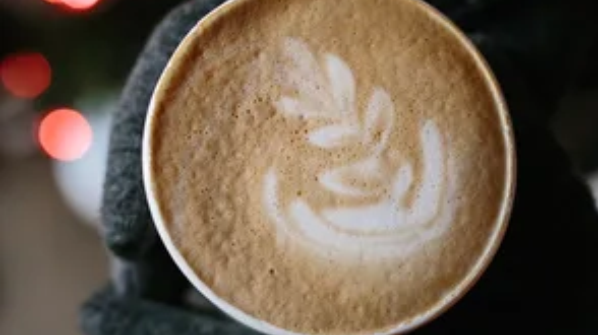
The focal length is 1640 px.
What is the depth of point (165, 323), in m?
0.414
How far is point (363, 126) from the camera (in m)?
0.392
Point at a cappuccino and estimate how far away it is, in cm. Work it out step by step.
Position in the image: (328, 159)
Edge pixels: (182, 45), (474, 277)
Size in pixels = √((474 − 182)² + (277 − 45)²) = 373 px
Real size ≈ 8.9 cm
Distance from the camera = focal length × real size ÷ size in pixels = 1640 × 8.9 ÷ 373 = 39.1 cm
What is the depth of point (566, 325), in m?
0.403
